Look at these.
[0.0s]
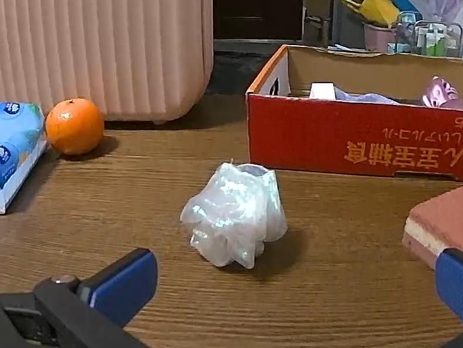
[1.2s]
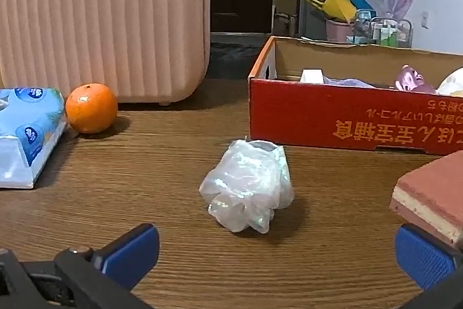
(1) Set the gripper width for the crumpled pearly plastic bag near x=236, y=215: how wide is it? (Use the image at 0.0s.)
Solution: Around 6.9 centimetres, I'd say.
